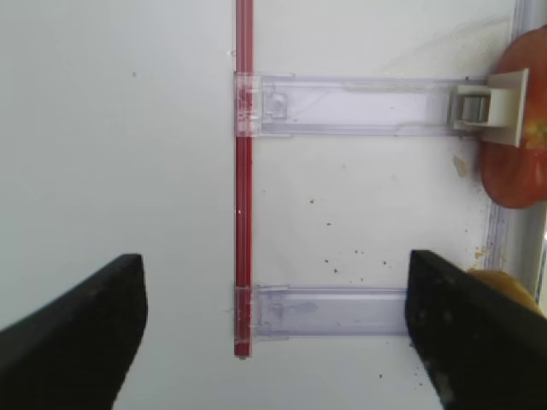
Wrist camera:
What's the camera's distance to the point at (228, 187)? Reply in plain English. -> Maybe 26.8 centimeters.
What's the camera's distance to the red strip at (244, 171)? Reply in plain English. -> Maybe 26.6 centimeters.
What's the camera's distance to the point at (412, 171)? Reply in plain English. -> Maybe 26.9 centimeters.
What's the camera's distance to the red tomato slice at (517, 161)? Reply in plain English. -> Maybe 22.0 centimeters.
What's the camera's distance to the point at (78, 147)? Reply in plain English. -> Maybe 26.1 centimeters.
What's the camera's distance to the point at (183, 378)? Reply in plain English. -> Maybe 29.5 centimeters.
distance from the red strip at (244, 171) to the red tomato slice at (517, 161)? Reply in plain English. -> I'd say 15.3 centimeters.
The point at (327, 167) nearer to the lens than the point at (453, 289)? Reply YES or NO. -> NO.
